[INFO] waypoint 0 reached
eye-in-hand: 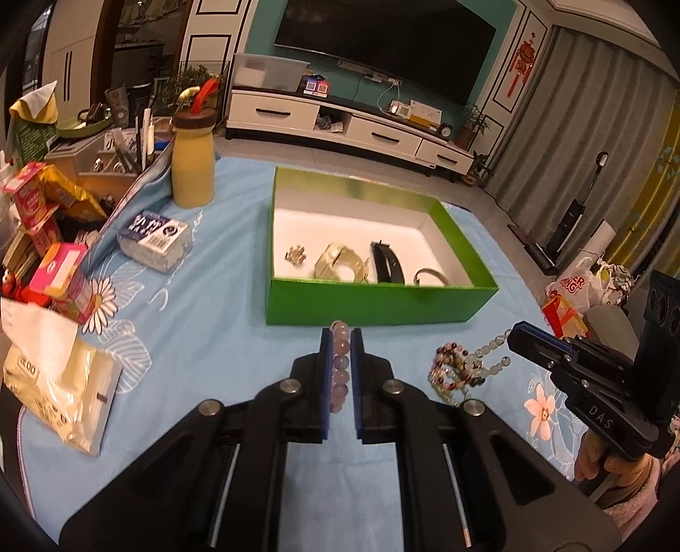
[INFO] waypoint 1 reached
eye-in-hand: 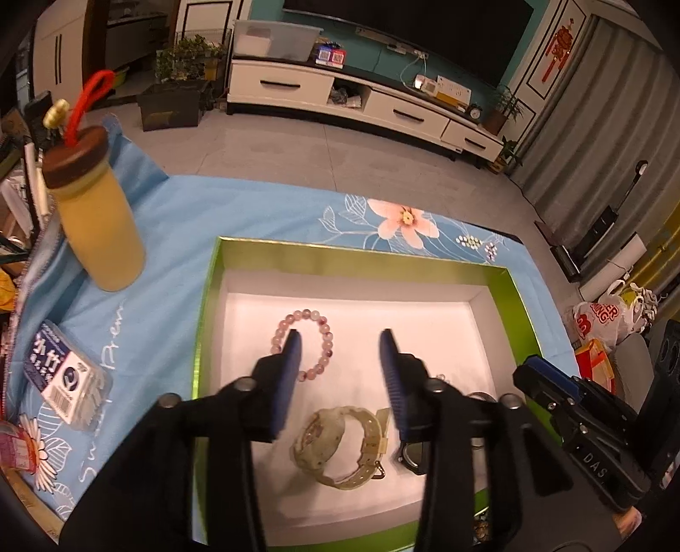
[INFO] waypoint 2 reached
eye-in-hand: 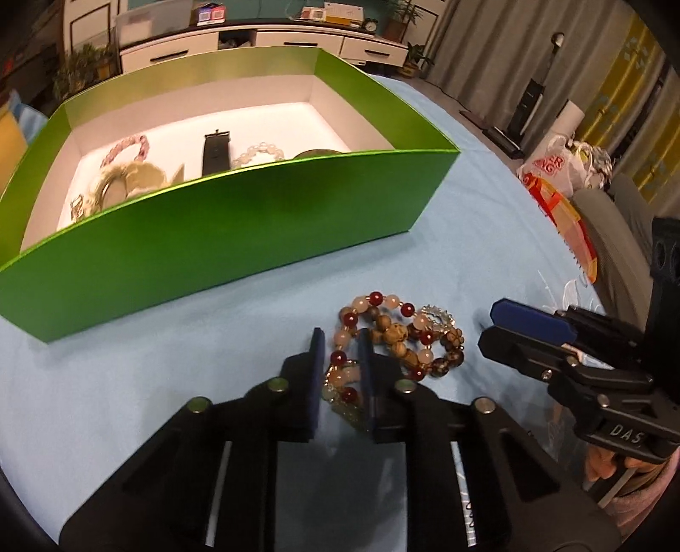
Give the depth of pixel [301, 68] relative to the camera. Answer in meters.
~0.21 meters
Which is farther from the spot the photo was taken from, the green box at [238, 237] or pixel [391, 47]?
pixel [391, 47]
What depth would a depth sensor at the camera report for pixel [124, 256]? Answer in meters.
~0.08 meters
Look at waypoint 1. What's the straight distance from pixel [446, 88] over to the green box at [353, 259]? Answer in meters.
~2.03 meters
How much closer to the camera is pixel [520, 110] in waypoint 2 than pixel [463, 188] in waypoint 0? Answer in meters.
1.00 meters
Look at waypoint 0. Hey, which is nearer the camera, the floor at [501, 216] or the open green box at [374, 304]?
the open green box
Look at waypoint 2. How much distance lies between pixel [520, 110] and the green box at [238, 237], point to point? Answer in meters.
~2.08 meters
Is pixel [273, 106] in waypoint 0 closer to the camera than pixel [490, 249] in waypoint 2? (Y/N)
N
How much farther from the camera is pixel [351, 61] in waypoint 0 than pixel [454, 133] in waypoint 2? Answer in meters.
1.16 meters
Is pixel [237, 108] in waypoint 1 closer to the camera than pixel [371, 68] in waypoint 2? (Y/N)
Y
